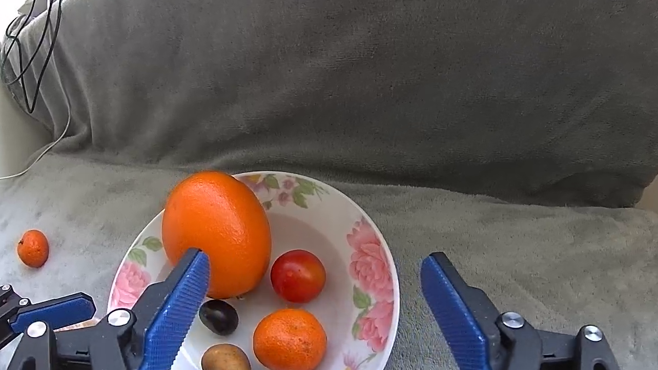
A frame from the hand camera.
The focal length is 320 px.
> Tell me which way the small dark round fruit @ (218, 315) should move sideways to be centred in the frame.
Right
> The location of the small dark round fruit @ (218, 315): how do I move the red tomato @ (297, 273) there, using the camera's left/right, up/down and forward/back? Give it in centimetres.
Left by 4.6 cm, down by 2.7 cm, back by 0.4 cm
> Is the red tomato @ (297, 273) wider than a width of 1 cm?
Yes
